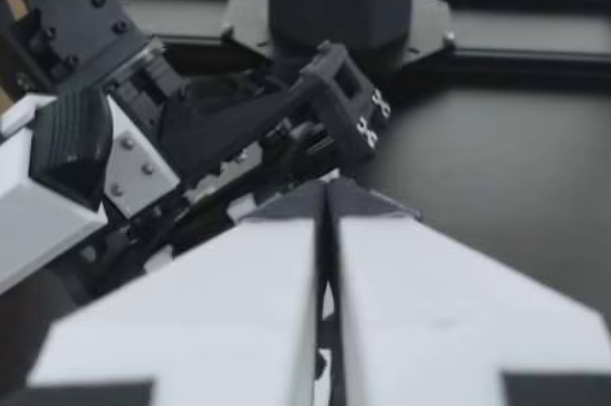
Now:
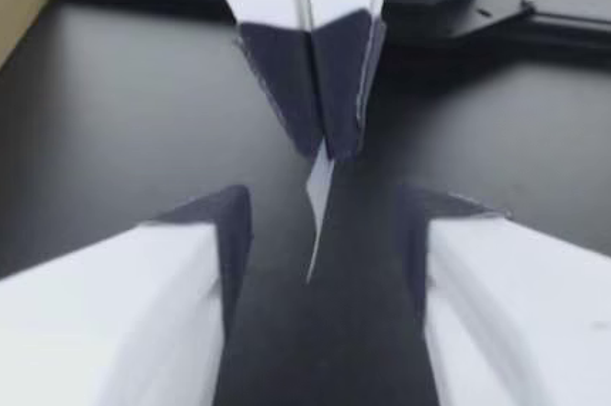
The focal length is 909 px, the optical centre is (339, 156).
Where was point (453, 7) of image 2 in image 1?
[391, 49]
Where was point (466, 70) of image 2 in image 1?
[406, 96]
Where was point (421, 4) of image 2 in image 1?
[366, 48]
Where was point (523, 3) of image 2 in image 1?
[445, 41]
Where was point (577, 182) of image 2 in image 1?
[497, 168]
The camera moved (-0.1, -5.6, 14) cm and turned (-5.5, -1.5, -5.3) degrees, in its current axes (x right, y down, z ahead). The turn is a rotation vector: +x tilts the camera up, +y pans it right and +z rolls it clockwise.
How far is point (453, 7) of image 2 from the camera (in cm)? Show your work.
Match in image 1: (391, 49)
Lens distortion: small
With the camera's turn undone = (391, 49) rotated by (5.5, 1.5, 5.3) degrees = (430, -34)
Shift in y = -34 - 7 = -41 px
Pixels from centre = -34 - 156 = -190 px
Depth = (focal length · move down - pixels from centre · move ahead) / shift = (909 · (-5.6) - (-190) · 14) / (-41) = (-5090.4 - (-2660)) / (-41) = -2430.4 / (-41) = 59.3 cm
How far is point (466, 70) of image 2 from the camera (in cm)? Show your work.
Match in image 1: (406, 96)
Lens distortion: small
With the camera's turn undone = (406, 96) rotated by (5.5, 1.5, 5.3) degrees = (440, 15)
Shift in y = 15 - 70 = -55 px
Pixels from centre = 15 - 156 = -141 px
Depth = (focal length · move down - pixels from centre · move ahead) / shift = (909 · (-5.6) - (-141) · 14) / (-55) = (-5090.4 - (-1974)) / (-55) = -3116.4 / (-55) = 56.7 cm
